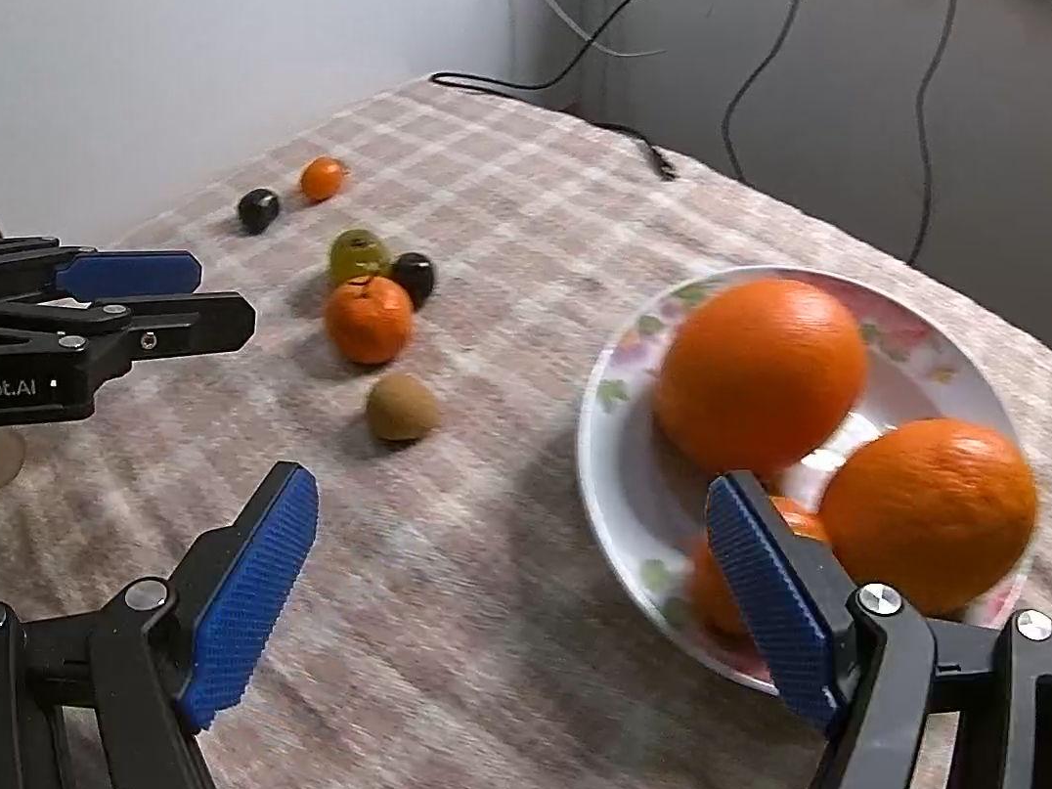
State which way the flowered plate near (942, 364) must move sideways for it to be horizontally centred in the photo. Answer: left
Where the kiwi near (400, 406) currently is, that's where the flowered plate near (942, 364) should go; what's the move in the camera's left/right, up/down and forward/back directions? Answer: left: 0.221 m / down: 0.013 m / forward: 0.012 m
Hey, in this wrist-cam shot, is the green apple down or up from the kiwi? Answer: up
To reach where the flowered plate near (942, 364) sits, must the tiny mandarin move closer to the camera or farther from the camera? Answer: closer
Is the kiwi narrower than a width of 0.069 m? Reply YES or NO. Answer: YES
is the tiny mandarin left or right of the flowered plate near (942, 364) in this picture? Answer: left
